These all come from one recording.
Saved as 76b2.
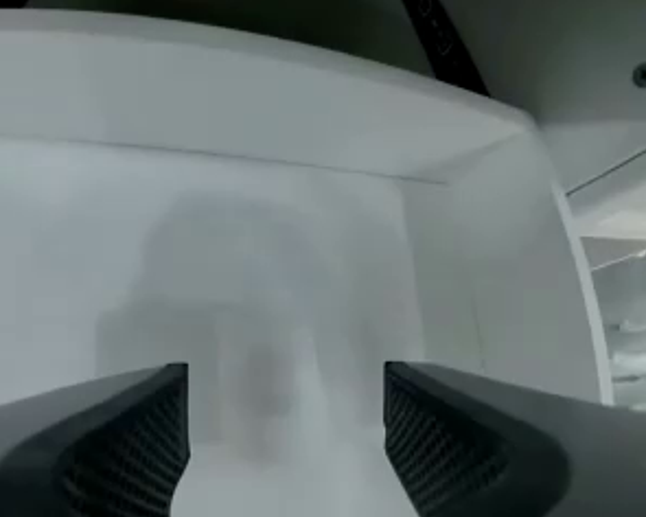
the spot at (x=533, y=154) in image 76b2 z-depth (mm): 178
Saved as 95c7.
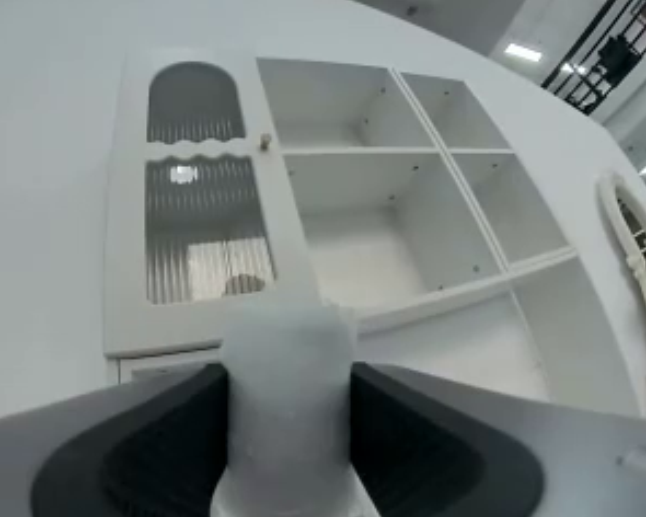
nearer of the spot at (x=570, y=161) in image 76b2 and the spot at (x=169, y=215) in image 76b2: spot at (x=169, y=215) in image 76b2
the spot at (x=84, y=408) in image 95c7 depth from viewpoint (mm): 71
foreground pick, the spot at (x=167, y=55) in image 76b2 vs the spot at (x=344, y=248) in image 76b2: spot at (x=167, y=55) in image 76b2
